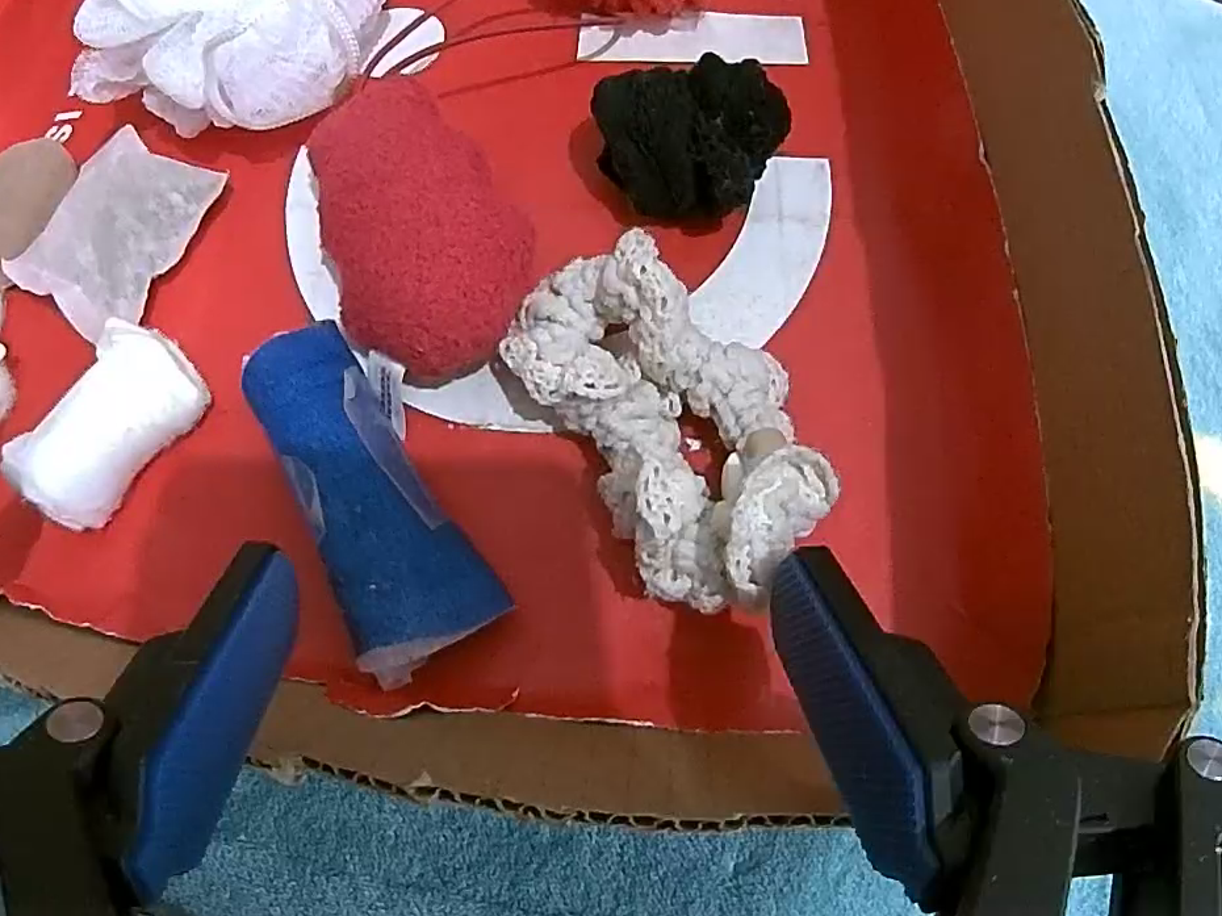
The estimated width of the black scrunchie is 0.043 metres.
The z-distance from the camera to the blue roll seen at (381, 497) is 0.148 metres.
Comparing the open cardboard box and the white sachet, the smaller distance from the camera belongs to the open cardboard box.
